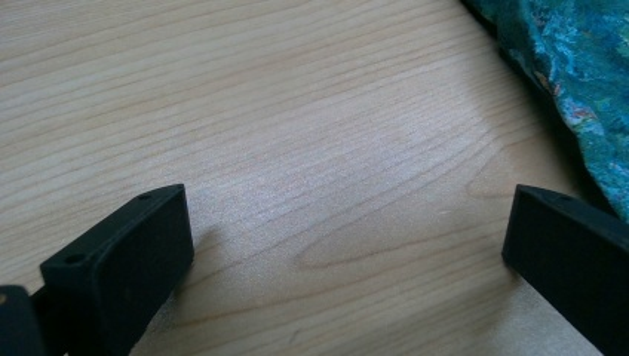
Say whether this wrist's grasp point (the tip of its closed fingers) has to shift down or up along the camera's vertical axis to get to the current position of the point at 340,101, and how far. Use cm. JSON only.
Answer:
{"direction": "up", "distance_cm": 3.6}

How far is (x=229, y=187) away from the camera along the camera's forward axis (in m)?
0.11

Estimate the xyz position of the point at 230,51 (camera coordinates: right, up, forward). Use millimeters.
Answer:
(-35, 53, 133)

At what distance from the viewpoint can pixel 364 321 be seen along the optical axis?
0.288 feet

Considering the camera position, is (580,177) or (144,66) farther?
(144,66)

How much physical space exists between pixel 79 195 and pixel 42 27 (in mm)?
89

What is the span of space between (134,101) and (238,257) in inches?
2.93

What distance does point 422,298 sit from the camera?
0.09 m

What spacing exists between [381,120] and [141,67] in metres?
0.10

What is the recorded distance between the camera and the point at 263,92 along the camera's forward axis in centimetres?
12.4

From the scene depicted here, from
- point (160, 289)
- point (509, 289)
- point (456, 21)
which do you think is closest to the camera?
point (160, 289)

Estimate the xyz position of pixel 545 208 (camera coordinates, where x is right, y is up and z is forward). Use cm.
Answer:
(5.1, -0.7, 7.1)

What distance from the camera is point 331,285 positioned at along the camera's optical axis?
0.09 m

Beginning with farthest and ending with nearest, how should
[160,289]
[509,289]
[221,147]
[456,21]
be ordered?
[456,21] > [221,147] > [509,289] > [160,289]

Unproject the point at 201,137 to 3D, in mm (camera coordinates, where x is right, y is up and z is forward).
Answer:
(-41, 15, 114)

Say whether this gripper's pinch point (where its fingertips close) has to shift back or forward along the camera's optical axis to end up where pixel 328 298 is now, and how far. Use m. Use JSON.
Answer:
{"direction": "back", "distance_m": 0.023}

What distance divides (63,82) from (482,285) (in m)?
0.17

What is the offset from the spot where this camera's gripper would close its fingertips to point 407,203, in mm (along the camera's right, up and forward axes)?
(20, -1, -10)

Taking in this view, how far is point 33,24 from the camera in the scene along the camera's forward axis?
14.0cm

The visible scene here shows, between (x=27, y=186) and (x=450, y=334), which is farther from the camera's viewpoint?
(x=27, y=186)

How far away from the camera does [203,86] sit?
0.12 meters

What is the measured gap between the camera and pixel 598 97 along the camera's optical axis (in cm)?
11.9

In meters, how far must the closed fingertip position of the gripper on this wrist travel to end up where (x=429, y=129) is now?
0.04

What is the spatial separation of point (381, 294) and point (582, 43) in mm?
138

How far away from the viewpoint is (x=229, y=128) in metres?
0.12

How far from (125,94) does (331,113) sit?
0.261 ft

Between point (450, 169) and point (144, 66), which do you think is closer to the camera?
point (450, 169)
